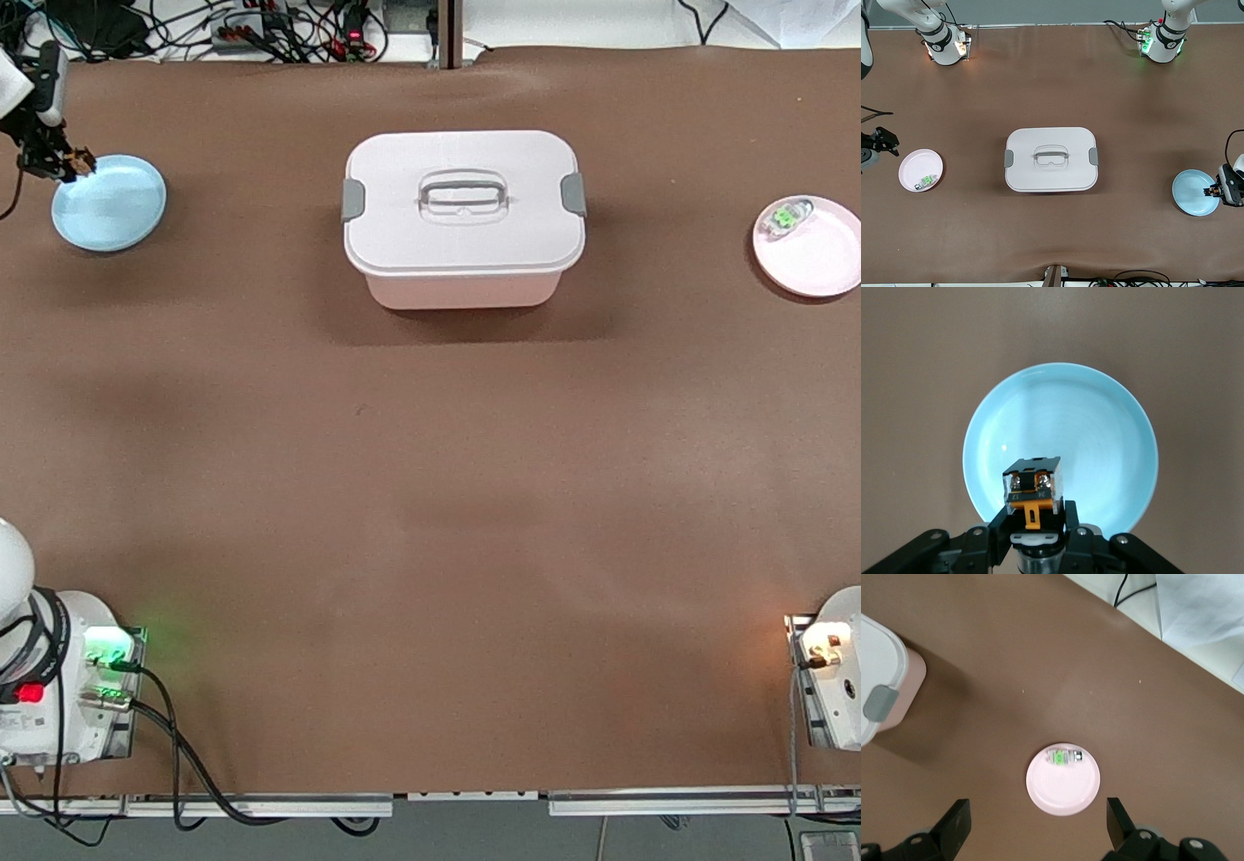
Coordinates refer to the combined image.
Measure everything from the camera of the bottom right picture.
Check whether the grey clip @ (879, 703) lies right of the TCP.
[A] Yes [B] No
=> [B]
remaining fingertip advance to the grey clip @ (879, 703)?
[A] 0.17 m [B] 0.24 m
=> [B]
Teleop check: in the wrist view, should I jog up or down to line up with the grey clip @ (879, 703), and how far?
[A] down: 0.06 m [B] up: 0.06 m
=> [B]
